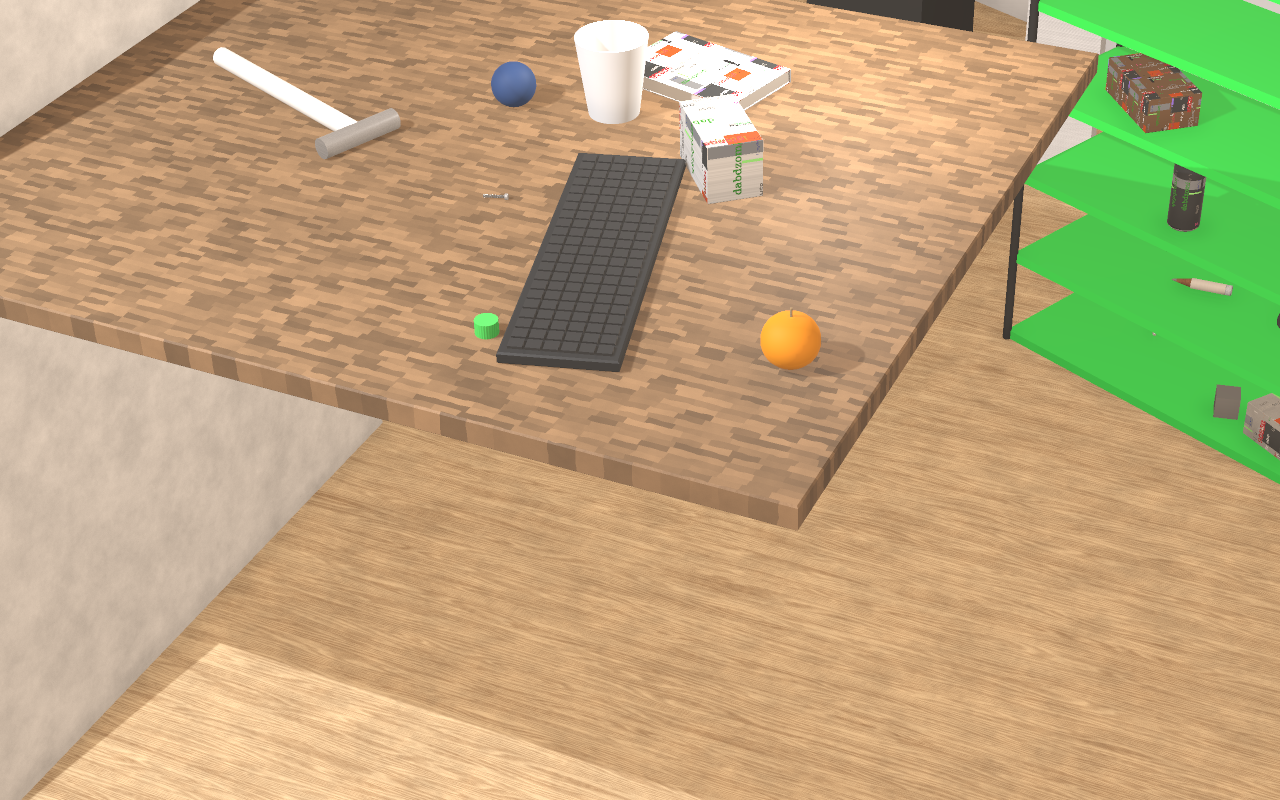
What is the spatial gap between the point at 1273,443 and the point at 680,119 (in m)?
1.49

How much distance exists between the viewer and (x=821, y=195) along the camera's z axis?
2515mm

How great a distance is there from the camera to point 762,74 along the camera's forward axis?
2.73 meters

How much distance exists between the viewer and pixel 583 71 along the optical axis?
264.3cm

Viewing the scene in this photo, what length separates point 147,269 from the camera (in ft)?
7.94

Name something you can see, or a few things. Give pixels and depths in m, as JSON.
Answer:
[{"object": "cap", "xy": [486, 326], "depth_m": 2.276}, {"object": "ball", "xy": [513, 84], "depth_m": 2.677}]

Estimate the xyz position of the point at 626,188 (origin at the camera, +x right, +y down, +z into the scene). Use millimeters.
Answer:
(-16, -245, 2509)

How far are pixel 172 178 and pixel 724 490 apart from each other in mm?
899

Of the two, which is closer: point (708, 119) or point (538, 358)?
point (538, 358)

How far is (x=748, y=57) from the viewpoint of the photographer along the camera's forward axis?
2770 mm

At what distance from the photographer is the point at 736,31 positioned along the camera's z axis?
2.88m

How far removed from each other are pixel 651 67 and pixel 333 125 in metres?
0.41

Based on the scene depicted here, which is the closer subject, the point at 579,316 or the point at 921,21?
the point at 579,316

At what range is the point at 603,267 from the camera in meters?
2.37

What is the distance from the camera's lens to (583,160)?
2.56 m

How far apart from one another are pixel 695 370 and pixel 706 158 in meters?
0.35

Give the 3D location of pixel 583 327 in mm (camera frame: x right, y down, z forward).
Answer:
(-59, -76, 2268)

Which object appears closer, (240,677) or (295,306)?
(295,306)
